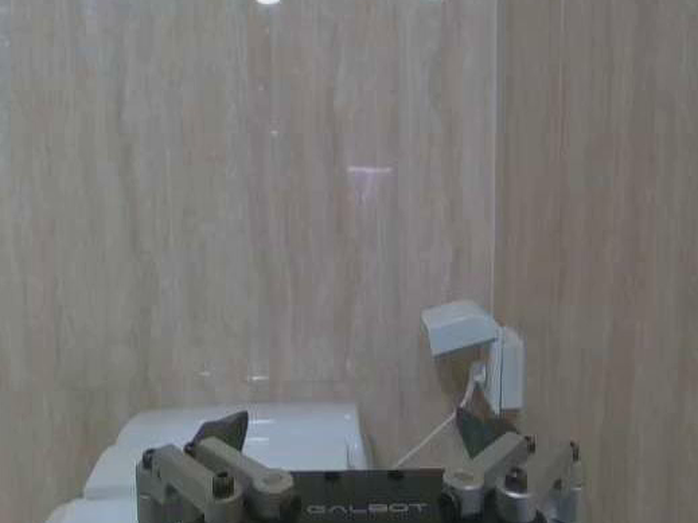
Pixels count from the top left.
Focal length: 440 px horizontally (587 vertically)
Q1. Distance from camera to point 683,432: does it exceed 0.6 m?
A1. Nope.

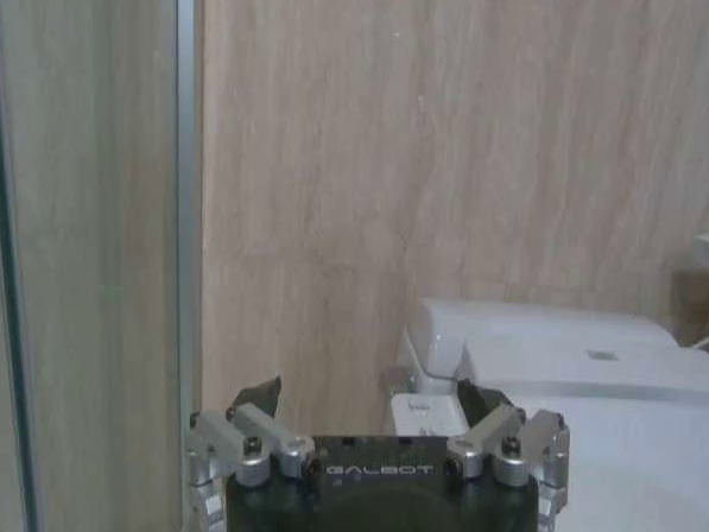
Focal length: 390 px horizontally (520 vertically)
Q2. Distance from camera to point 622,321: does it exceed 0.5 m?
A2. Yep.

